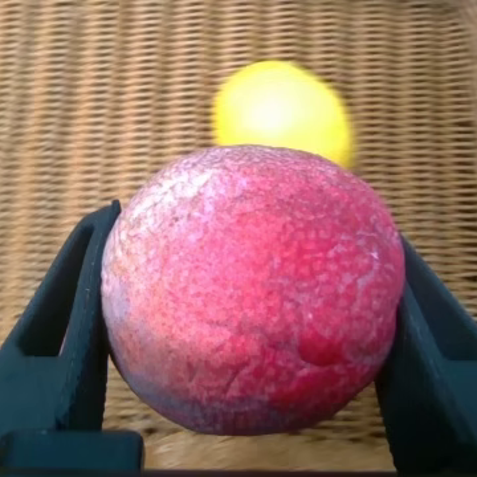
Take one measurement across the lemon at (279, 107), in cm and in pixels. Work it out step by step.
True span ≈ 6.8 cm
Edges: (216, 96), (348, 120)
Apparent span = √((348 − 216)² + (120 − 96)²) = 134 px
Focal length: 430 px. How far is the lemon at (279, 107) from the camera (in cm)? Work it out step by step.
Depth = focal length × true span / apparent span = 430 × 6.8 / 134 = 21.8 cm
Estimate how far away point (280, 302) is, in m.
0.081
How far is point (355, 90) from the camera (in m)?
0.276
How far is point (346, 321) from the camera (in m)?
0.083
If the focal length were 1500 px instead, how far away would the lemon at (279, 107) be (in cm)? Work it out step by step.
Depth = focal length × true span / apparent span = 1500 × 6.8 / 134 = 76.1 cm
